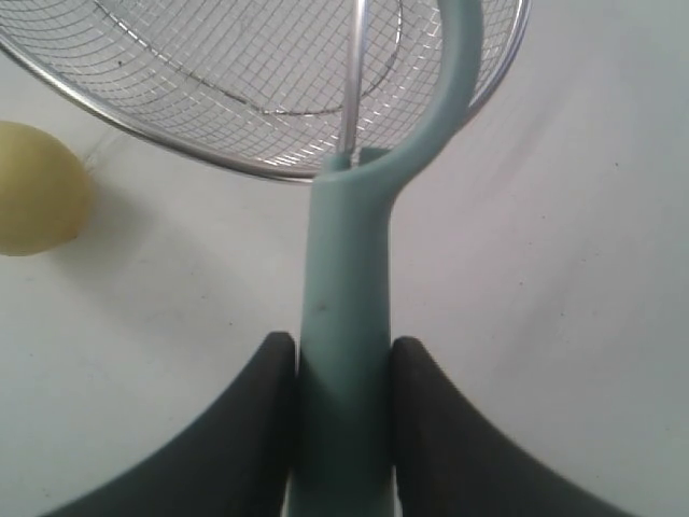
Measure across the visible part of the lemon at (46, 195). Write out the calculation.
Actual size ≈ 5.1 cm
Opposite edges: (46, 134), (46, 249)
Size in the image = 249 − 134 = 115 px
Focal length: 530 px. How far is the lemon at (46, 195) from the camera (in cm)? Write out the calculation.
Distance from the camera = focal length × actual size / size in the image = 530 × 5.1 / 115 = 23.5 cm
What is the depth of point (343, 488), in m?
0.103
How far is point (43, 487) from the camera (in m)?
0.258
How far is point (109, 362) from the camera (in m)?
0.265
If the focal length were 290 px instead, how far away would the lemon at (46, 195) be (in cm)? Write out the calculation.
Distance from the camera = focal length × actual size / size in the image = 290 × 5.1 / 115 = 12.9 cm
